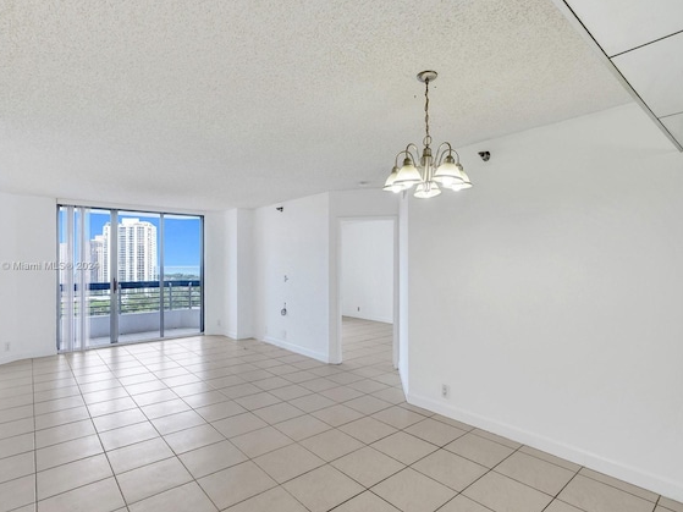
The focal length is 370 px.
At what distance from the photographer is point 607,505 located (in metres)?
2.22

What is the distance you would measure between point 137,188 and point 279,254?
7.87 ft

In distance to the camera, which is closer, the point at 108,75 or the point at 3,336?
the point at 108,75

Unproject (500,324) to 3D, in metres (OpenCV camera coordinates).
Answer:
(1.34, 0.58, 3.10)

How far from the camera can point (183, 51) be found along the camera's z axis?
1848 mm

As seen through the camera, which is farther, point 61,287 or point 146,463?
point 61,287

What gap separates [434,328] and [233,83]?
2.71 metres

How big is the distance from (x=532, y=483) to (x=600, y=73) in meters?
2.57

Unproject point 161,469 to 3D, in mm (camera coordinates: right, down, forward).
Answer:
(-1281, 1526, 2536)

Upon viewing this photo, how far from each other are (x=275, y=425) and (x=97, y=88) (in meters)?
2.91

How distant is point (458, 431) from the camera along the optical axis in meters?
3.19

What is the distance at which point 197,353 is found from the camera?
591 centimetres

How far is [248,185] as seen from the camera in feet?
16.2

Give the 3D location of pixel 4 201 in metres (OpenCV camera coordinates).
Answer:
(-4.98, -0.81, 5.31)

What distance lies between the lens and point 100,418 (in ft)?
11.1

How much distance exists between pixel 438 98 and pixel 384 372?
372cm

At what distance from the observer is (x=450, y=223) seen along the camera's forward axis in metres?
3.49

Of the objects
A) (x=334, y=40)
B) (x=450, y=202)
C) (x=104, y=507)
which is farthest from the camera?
(x=450, y=202)

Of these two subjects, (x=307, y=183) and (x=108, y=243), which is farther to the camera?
(x=108, y=243)

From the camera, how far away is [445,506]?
7.20 ft

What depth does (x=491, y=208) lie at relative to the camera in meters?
3.19

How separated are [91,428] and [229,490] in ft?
5.73

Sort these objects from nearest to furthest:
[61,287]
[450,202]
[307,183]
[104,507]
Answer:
[104,507], [450,202], [307,183], [61,287]
